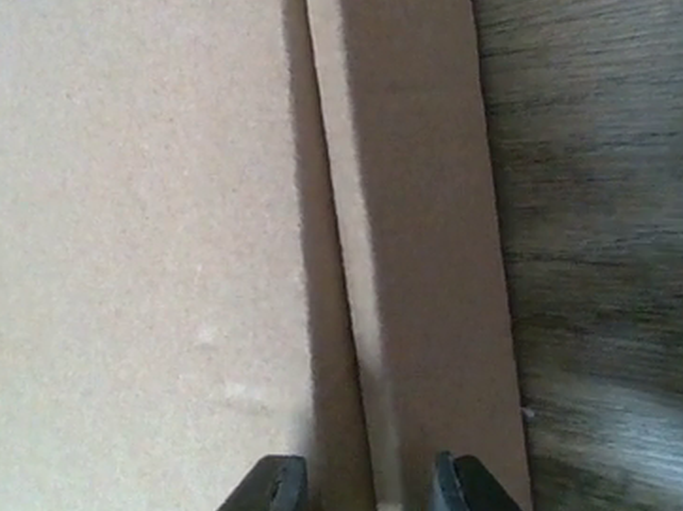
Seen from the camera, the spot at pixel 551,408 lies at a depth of 115 millimetres.
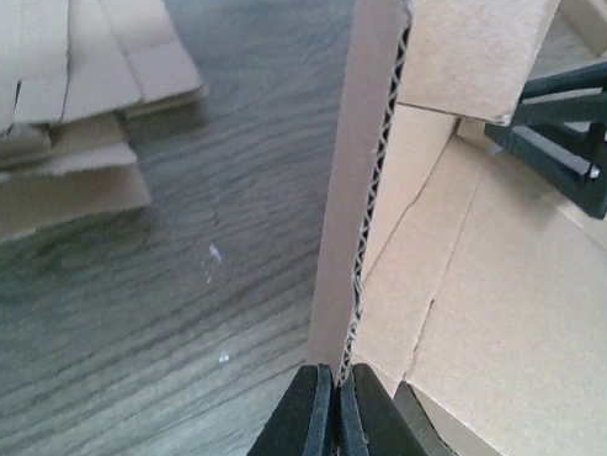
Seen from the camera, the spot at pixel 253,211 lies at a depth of 319 millimetres.
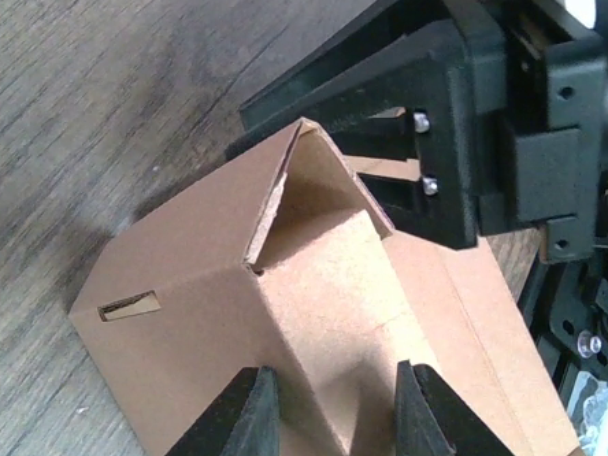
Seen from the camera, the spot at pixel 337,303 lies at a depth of 92 millimetres.
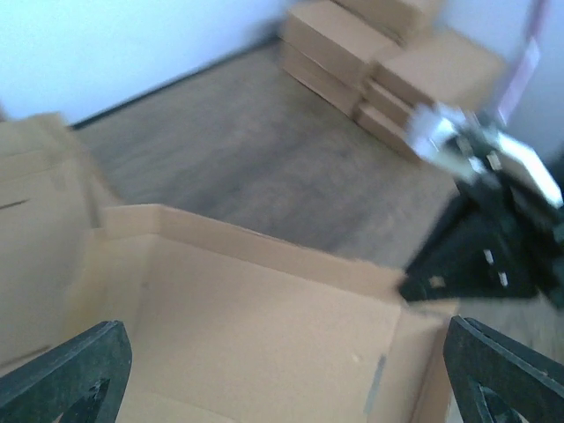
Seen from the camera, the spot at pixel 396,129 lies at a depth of 564 millimetres.
